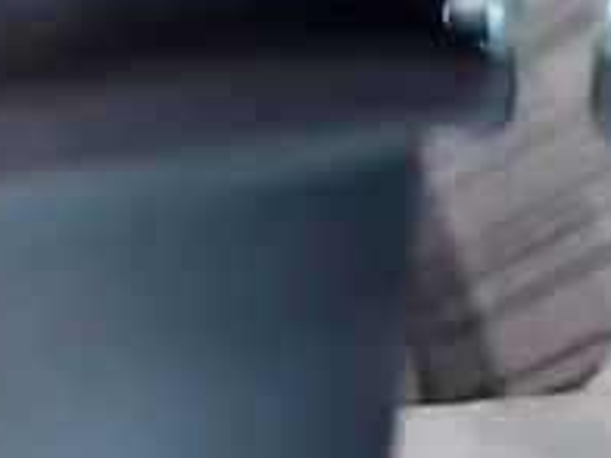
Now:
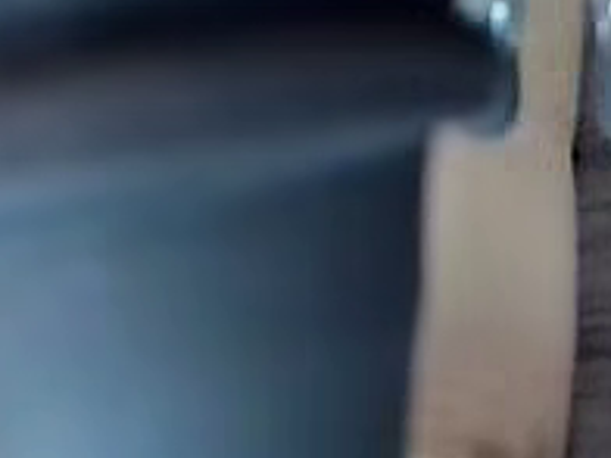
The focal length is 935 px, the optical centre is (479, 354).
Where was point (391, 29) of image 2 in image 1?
on the gripper
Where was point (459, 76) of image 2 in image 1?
on the gripper
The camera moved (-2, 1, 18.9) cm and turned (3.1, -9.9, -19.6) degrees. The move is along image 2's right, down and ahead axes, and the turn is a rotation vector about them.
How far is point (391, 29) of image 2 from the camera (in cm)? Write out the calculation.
Match in image 1: it moves with the camera, so can't triangulate
Depth by eye ≈ 6.0 cm
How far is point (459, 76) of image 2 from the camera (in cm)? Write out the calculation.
Match in image 1: it moves with the camera, so can't triangulate
Depth by eye ≈ 6.3 cm
